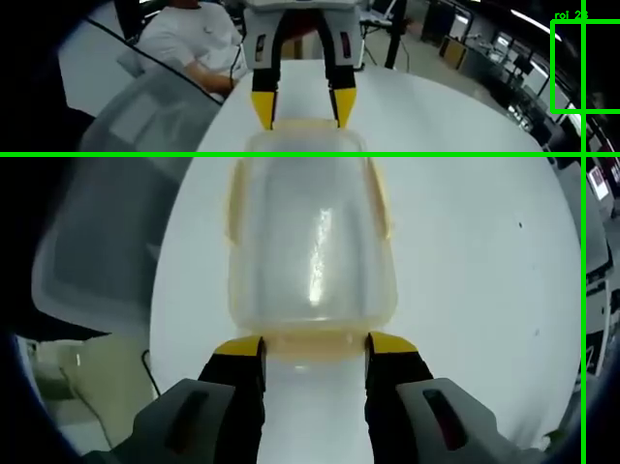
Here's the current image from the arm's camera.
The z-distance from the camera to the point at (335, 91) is 14.7 cm.
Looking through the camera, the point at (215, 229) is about 23.1 cm away.
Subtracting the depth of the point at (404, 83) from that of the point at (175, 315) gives -19.1 cm.
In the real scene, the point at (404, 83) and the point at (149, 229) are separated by 63.5 cm, point to point.
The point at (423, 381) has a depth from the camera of 5.6 cm.
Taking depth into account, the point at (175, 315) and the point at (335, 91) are 29.3 cm apart.
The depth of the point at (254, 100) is 14.7 cm.
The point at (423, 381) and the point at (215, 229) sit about 24.7 cm from each other.
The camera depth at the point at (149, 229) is 22.6 cm.
